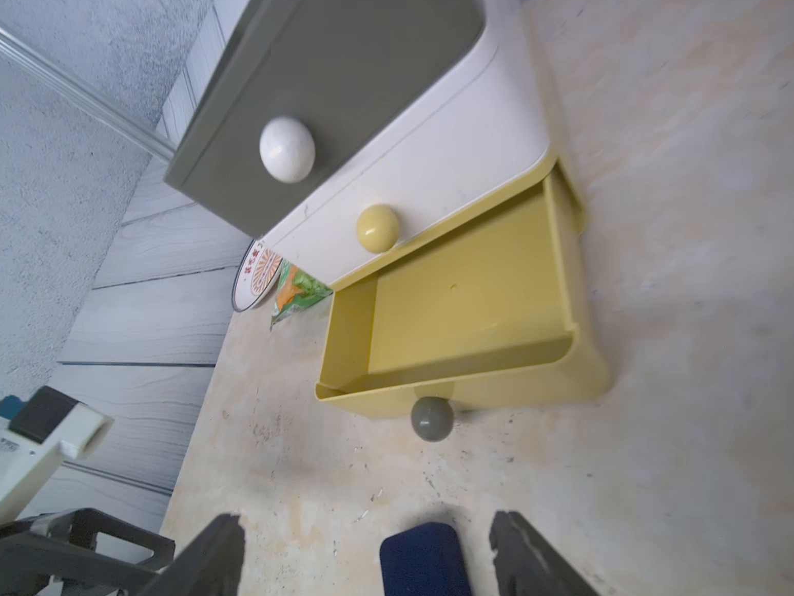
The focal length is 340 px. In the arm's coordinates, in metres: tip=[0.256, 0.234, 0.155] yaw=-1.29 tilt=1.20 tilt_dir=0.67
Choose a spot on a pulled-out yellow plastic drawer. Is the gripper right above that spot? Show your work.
Pulled-out yellow plastic drawer: at (464, 325)
Where the gripper would land: (563, 542)
Error right in the image ≈ -0.033 m
Error up in the image ≈ 0.138 m
Image right, in the arm's axes = (cos(yaw), sin(yaw)) = (cos(-1.29), sin(-1.29)) = (0.277, -0.961)
Image up, in the arm's axes = (-sin(yaw), cos(yaw)) = (0.961, 0.277)
Move = error right × image right + error up × image up = -0.033 × (0.277, -0.961) + 0.138 × (0.961, 0.277) = (0.123, 0.070) m
Target = tip + move = (0.256, 0.234) + (0.123, 0.070) = (0.379, 0.304) m
Length of the move = √(0.123² + 0.070²) = 0.142 m
Lined up (within 0.02 m)? 0.142 ≥ 0.02, so no
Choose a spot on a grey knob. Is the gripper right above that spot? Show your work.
Grey knob: at (433, 415)
Where the gripper would land: (563, 542)
Error right in the image ≈ -0.047 m
Error up in the image ≈ 0.065 m
Image right, in the arm's axes = (cos(yaw), sin(yaw)) = (cos(-1.29), sin(-1.29)) = (0.277, -0.961)
Image up, in the arm's axes = (-sin(yaw), cos(yaw)) = (0.961, 0.277)
Move = error right × image right + error up × image up = -0.047 × (0.277, -0.961) + 0.065 × (0.961, 0.277) = (0.049, 0.063) m
Target = tip + move = (0.256, 0.234) + (0.049, 0.063) = (0.305, 0.297) m
Length of the move = √(0.049² + 0.063²) = 0.080 m
Lined up (within 0.02 m)? 0.080 ≥ 0.02, so no
